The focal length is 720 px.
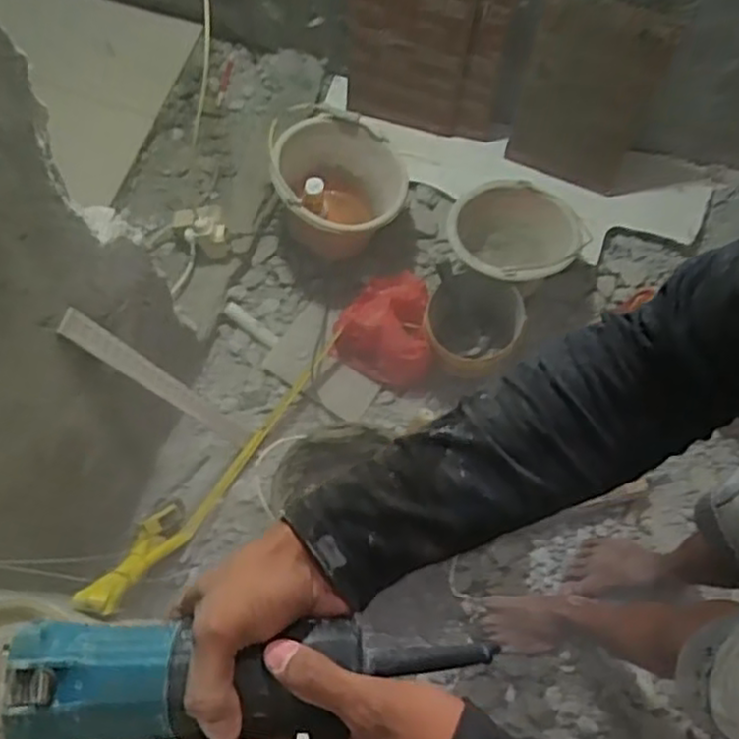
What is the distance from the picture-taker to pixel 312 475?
4.076ft

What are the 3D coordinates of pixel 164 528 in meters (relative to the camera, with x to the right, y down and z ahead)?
(-0.376, 0.291, 1.293)

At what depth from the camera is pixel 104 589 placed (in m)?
1.048

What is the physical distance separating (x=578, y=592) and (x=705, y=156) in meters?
0.905

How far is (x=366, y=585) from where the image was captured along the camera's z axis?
406 mm

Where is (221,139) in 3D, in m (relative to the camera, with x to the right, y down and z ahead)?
(-0.323, -0.500, 1.575)

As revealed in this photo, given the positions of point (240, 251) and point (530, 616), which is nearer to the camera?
point (530, 616)

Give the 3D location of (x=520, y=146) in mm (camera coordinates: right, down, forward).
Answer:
(320, -472, 1550)

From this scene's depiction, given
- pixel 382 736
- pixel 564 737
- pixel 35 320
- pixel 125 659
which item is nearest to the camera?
pixel 382 736

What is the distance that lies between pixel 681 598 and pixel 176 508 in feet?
3.053

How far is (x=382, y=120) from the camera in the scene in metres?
1.546

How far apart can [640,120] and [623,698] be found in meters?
1.090

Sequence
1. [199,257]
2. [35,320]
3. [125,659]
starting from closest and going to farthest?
1. [125,659]
2. [35,320]
3. [199,257]

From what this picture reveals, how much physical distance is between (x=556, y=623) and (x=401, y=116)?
106.8cm

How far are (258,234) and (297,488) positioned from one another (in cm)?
54.5

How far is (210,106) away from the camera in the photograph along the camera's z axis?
1.561 metres

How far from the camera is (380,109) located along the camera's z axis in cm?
156.5

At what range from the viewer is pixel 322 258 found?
60.27 inches

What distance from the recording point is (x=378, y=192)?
152.8 cm

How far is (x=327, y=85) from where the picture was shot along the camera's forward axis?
1.595 metres

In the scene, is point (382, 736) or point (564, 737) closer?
point (382, 736)

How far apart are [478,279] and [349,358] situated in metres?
0.303

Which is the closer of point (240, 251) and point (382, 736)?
point (382, 736)
